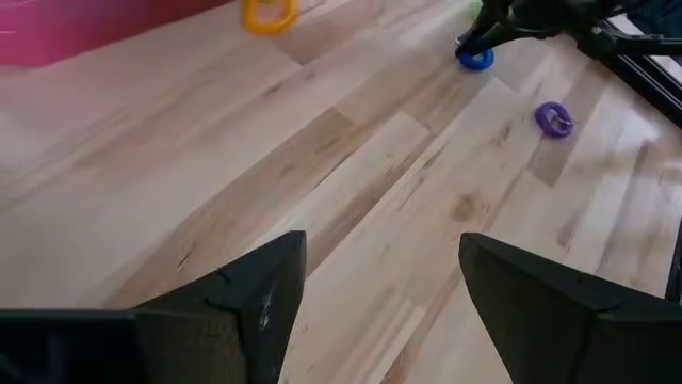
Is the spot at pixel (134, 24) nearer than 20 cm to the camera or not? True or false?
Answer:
false
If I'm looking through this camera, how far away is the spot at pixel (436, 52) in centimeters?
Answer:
about 36.7 cm
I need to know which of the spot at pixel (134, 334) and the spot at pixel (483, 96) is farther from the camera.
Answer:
the spot at pixel (483, 96)
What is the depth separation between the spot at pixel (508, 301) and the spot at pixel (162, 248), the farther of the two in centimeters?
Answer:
about 12.6 cm
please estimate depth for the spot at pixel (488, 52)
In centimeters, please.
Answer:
about 36.2 cm
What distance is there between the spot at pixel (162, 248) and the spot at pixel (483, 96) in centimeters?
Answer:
about 33.6 cm
